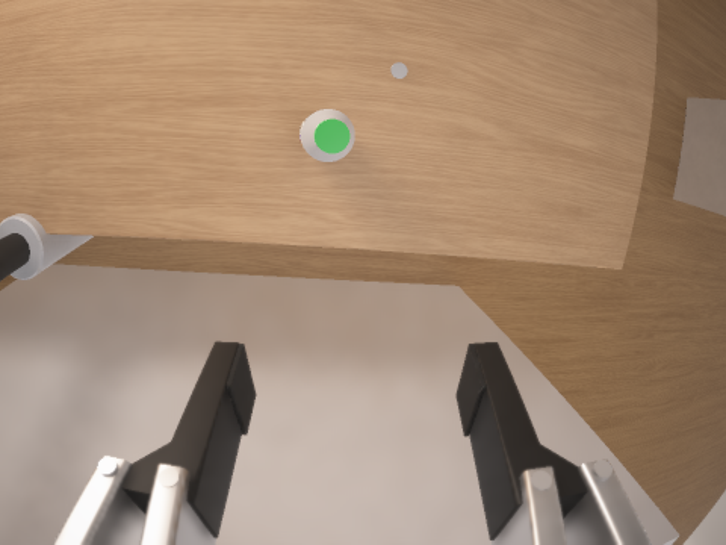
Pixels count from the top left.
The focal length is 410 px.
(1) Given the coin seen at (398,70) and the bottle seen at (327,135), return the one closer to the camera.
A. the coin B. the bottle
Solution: B
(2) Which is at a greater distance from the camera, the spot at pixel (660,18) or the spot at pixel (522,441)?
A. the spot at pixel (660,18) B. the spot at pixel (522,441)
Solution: A
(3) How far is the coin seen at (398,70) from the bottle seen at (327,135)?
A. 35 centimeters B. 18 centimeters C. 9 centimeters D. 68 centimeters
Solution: B
